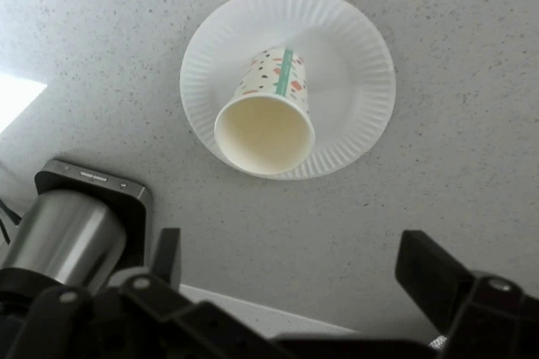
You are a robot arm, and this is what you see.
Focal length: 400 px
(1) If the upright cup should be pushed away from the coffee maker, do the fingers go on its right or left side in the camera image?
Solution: left
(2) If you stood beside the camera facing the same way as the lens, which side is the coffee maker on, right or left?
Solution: left
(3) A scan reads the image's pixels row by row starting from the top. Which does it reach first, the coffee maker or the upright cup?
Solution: the upright cup
